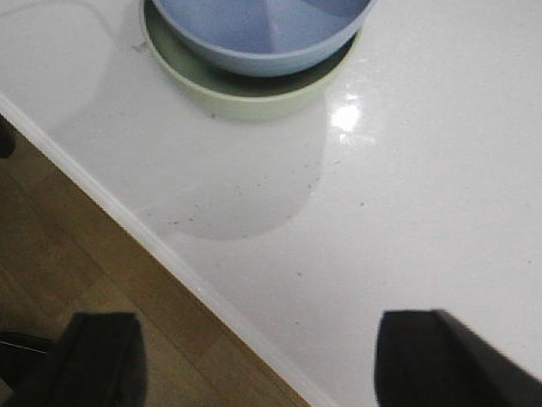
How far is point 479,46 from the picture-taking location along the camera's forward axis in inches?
16.54

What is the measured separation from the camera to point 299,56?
0.993ft

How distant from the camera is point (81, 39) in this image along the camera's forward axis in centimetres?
39.9

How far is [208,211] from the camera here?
0.354 meters

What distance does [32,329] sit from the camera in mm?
1062

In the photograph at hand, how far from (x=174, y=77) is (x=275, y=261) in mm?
123

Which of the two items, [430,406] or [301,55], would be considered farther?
[301,55]

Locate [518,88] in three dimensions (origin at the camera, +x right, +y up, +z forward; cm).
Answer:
(17.0, 8.0, 40.8)

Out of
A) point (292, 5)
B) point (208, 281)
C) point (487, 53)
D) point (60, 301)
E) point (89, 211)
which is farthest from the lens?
point (89, 211)

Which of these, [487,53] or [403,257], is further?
[487,53]

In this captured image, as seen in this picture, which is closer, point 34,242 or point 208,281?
point 208,281

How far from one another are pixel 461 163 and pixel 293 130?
11.1 centimetres

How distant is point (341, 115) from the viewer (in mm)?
389

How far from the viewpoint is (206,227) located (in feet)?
1.145

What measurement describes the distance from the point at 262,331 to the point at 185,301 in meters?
0.803

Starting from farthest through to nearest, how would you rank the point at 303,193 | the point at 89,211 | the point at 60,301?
the point at 89,211, the point at 60,301, the point at 303,193

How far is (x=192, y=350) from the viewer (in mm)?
1071

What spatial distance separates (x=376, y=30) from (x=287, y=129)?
107 millimetres

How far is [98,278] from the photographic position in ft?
3.630

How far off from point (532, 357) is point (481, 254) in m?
0.063

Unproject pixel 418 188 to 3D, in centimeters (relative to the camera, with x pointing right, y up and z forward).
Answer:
(9.4, 0.9, 37.0)

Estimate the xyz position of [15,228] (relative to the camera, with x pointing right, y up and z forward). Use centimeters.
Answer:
(-50.9, -5.0, 113.4)

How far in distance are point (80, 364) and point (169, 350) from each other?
1022 mm
